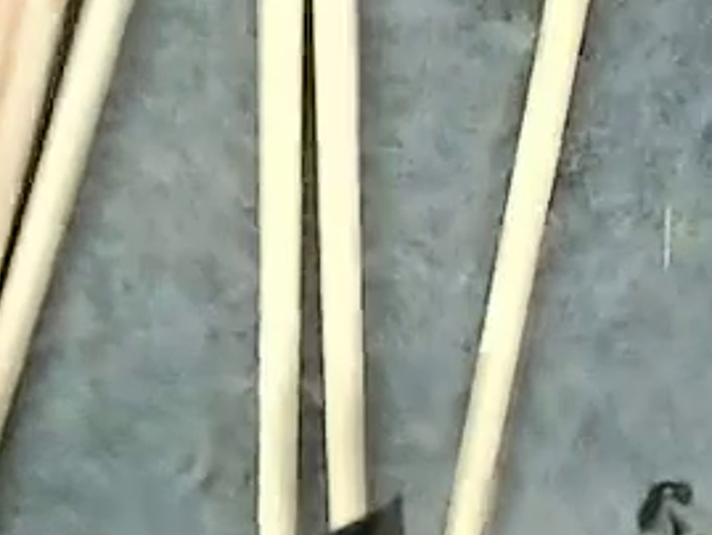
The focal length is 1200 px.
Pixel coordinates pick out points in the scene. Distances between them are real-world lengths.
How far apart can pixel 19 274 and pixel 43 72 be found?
0.096 feet

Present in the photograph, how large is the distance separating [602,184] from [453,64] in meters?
0.026

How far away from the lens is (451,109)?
162 millimetres

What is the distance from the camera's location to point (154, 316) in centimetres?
17.6

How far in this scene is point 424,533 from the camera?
0.181 metres

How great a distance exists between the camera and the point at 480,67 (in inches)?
6.28

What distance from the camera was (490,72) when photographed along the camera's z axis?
0.160m

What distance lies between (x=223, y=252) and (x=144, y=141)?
19mm

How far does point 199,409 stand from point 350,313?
29 mm

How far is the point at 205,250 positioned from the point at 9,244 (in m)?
0.028

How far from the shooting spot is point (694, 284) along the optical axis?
0.538 ft

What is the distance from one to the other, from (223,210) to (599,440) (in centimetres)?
6.3

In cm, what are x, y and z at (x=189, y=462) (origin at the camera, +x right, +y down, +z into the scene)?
(-2.5, 3.0, 18.3)

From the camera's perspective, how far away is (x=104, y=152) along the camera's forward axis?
170 mm

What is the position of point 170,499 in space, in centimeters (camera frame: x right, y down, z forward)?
(-2.9, 3.6, 18.6)

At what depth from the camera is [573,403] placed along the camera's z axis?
17.1 centimetres

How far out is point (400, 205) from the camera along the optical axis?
0.166 m

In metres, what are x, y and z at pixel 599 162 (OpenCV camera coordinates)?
(0.033, -0.014, 0.161)
